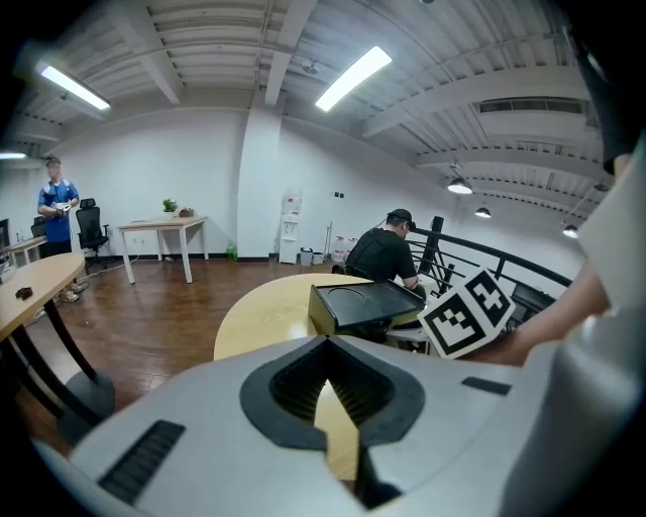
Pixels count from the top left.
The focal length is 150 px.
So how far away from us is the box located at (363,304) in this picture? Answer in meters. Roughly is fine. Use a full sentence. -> Along the camera's viewing axis, the box located at (363,304) is 0.31 meters out.
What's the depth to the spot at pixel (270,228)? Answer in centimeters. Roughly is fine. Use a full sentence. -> The estimated depth of the spot at pixel (270,228) from the camera is 251 centimeters.
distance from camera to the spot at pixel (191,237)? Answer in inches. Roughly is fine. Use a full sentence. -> Seen from the camera, the spot at pixel (191,237) lies at a depth of 81 inches.
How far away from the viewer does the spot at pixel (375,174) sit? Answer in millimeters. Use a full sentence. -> The depth of the spot at pixel (375,174) is 2932 millimeters.
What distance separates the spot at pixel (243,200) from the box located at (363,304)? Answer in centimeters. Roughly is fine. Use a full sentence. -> The spot at pixel (243,200) and the box located at (363,304) sit about 243 centimeters from each other.
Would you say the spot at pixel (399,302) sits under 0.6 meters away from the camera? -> Yes.
